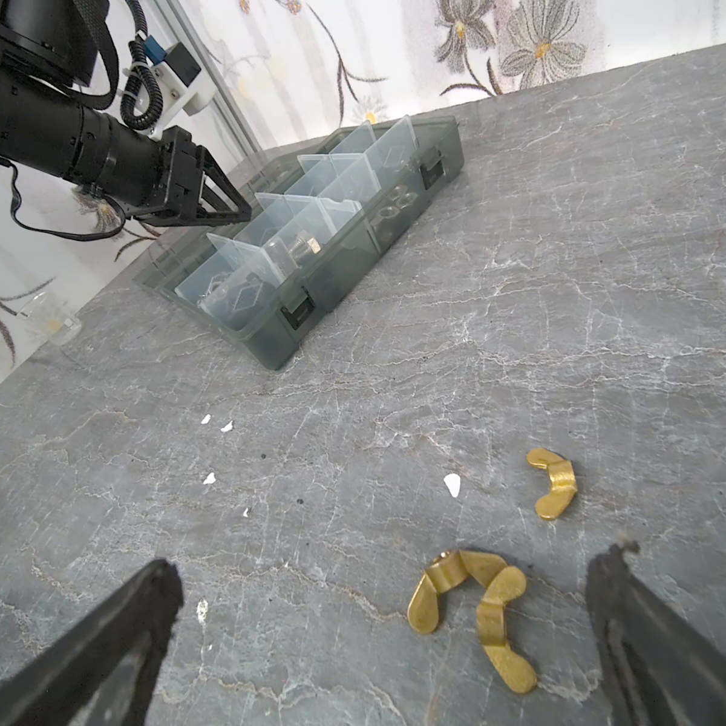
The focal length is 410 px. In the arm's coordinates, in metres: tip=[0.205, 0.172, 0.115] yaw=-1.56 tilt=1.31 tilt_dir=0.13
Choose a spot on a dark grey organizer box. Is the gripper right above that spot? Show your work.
Dark grey organizer box: pixel (279, 340)
Where the gripper would land: (483, 684)
Error right in the image ~ -0.120 m
Error up in the image ~ 0.216 m
Image right, in the arm's axes = (cos(yaw), sin(yaw)) = (cos(-1.56), sin(-1.56)) = (0.011, -1.000)
Image up, in the arm's axes = (-sin(yaw), cos(yaw)) = (1.000, 0.011)
Move = error right * image right + error up * image up = -0.120 * (0.011, -1.000) + 0.216 * (1.000, 0.011) = (0.215, 0.122) m
Target = tip + move = (0.205, 0.172) + (0.215, 0.122) = (0.420, 0.294) m
Distance to move = sqrt(0.215**2 + 0.122**2) = 0.247 m
Lined up (within 0.02 m)? 0.247 >= 0.02, so no
